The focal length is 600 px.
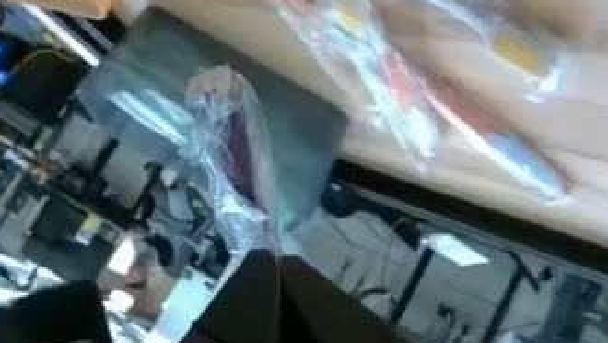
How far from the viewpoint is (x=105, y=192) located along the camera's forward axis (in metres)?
4.456

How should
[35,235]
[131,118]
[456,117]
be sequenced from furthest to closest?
[35,235] > [131,118] > [456,117]

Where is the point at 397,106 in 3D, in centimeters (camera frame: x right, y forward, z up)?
(5.0, 34.0, 3.6)

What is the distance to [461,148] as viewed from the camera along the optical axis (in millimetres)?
397

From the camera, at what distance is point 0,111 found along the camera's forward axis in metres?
4.602

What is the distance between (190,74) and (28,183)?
464.4 cm

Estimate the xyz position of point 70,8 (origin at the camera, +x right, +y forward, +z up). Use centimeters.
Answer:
(-12.0, 29.4, 8.4)

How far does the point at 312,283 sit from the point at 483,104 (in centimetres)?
26.1

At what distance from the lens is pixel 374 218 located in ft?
11.454

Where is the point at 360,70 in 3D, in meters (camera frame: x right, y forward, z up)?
(0.032, 0.361, 0.059)

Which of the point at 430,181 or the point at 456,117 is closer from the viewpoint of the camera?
the point at 456,117

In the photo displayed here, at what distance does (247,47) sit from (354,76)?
0.282 ft

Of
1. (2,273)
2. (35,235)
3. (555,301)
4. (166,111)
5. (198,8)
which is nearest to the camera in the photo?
(198,8)

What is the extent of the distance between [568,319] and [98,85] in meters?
2.952

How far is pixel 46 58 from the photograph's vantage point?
4222 millimetres

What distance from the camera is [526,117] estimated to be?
1.058 feet

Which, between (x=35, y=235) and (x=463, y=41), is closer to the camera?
(x=463, y=41)

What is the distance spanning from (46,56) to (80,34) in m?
4.148

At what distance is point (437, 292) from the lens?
4229mm

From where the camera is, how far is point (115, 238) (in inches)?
160.60

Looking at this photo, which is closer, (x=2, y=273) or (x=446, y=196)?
(x=446, y=196)

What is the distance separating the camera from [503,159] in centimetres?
35.5

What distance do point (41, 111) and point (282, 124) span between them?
4.180 meters
